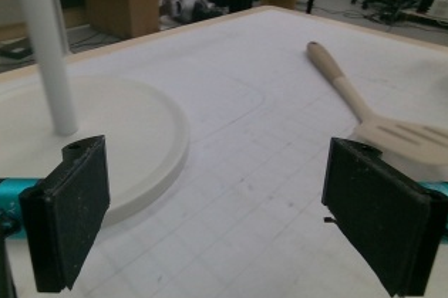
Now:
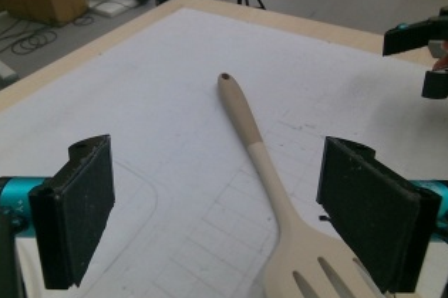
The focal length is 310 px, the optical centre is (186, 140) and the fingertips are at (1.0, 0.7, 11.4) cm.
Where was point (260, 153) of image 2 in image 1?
[345, 83]
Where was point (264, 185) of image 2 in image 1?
[347, 101]
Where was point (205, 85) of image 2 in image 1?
[294, 50]
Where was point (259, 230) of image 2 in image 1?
[343, 122]
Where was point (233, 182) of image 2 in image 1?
[322, 98]
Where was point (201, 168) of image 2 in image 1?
[296, 88]
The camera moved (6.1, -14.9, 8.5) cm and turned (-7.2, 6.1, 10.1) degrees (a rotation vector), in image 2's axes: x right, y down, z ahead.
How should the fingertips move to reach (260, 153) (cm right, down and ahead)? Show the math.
Same point in image 1: (345, 83)
Lens distortion: small
Corrected for the turn = (345, 83) rotated by (7.2, -6.1, -10.1) degrees = (295, 21)
Disparity in y = 21 − 153 = -132 px
Pixels from centre = 21 − 140 = -119 px
Depth = (focal length × move down − pixels from centre × move ahead) ÷ disparity = (310 × (-14.9) − (-119) × 8.5) ÷ (-132) = (-4619 − (-1011.5)) ÷ (-132) = -3607.5 ÷ (-132) = 27.3 cm
Right of the camera = (x − centre x) × depth ÷ focal length = (260 − 186) × 27.3 ÷ 310 = 6.5 cm
Down from the camera = (y − centre y) × depth ÷ focal length = (153 − 140) × 27.3 ÷ 310 = 1.1 cm
From the fingertips = (right, down, depth) − fingertips = (6.5, 1.1, 27.3) − (1.0, 0.7, 11.4) = (5.5, 0.4, 15.9) cm
Is that point where the fingertips would close? no
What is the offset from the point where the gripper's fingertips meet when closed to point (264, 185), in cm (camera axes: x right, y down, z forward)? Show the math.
Same point in image 1: (347, 101)
Lens distortion: small
Corrected for the turn = (347, 101) rotated by (7.2, -6.1, -10.1) degrees = (299, 39)
Disparity in y = 39 − 185 = -146 px
Pixels from centre = 39 − 140 = -101 px
Depth = (focal length × move down − pixels from centre × move ahead) ÷ disparity = (310 × (-14.9) − (-101) × 8.5) ÷ (-146) = (-4619 − (-858.5)) ÷ (-146) = -3760.5 ÷ (-146) = 25.8 cm
Right of the camera = (x − centre x) × depth ÷ focal length = (264 − 186) × 25.8 ÷ 310 = 6.5 cm
Down from the camera = (y − centre y) × depth ÷ focal length = (185 − 140) × 25.8 ÷ 310 = 3.7 cm
From the fingertips = (right, down, depth) − fingertips = (6.5, 3.7, 25.8) − (1.0, 0.7, 11.4) = (5.5, 3.0, 14.4) cm
Is that point where the fingertips would close? no
